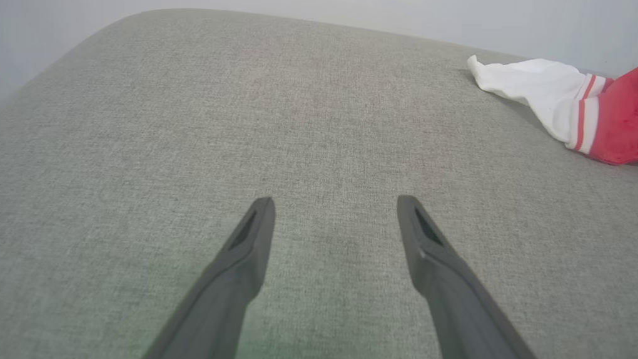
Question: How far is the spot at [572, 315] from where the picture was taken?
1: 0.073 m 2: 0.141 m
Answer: 2

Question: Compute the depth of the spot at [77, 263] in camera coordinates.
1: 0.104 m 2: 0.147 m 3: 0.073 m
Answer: 2

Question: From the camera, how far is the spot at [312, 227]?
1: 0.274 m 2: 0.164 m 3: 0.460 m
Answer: 2

